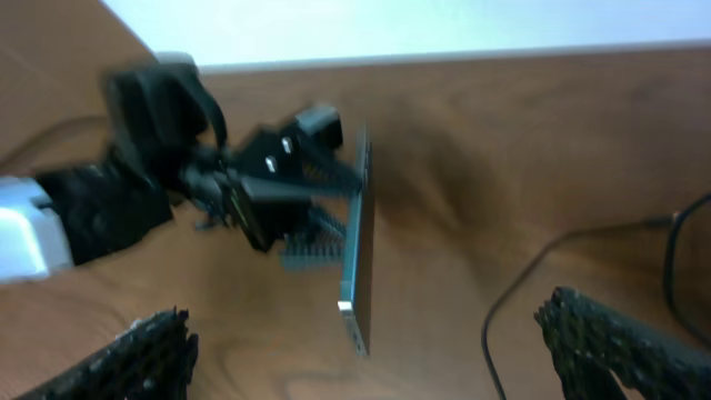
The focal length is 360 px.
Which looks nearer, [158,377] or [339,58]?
[158,377]

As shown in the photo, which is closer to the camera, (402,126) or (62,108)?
(402,126)

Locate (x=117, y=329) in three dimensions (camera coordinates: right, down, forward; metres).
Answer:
(-0.384, 0.214, 0.584)

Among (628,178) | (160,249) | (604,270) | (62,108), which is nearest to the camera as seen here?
(604,270)

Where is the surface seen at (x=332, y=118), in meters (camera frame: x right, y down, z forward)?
(-0.018, -0.075, 0.337)

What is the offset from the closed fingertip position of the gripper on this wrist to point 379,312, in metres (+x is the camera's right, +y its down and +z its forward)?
(0.034, 0.107, 0.351)

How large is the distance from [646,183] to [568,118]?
0.417ft

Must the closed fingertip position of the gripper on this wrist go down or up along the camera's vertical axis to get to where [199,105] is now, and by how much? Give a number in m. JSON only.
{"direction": "up", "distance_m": 0.110}

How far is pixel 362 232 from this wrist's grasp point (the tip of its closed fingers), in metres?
0.145

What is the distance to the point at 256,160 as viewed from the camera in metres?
0.241

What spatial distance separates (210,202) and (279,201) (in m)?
0.058

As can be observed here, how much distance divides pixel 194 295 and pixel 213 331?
7.7 cm

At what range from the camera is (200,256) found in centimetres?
59.9

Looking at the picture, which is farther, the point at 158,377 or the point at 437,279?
the point at 437,279

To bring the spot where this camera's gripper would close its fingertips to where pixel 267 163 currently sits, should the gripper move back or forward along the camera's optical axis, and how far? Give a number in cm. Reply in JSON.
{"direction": "forward", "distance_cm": 14.8}

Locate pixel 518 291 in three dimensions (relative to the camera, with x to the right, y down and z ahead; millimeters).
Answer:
(186, 105, 402)

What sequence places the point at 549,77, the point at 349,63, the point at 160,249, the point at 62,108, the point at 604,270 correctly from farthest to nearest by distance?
the point at 62,108
the point at 349,63
the point at 160,249
the point at 549,77
the point at 604,270

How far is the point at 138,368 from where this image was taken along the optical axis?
0.248 ft

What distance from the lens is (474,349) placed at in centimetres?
38.9

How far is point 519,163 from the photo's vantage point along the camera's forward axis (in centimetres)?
47.8

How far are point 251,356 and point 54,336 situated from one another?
1.369ft

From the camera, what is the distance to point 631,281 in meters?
0.369

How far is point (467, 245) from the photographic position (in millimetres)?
449

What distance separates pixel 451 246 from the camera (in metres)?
0.455

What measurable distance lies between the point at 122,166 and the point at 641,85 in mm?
608

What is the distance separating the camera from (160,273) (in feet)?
2.007

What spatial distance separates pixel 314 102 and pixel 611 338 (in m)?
0.667
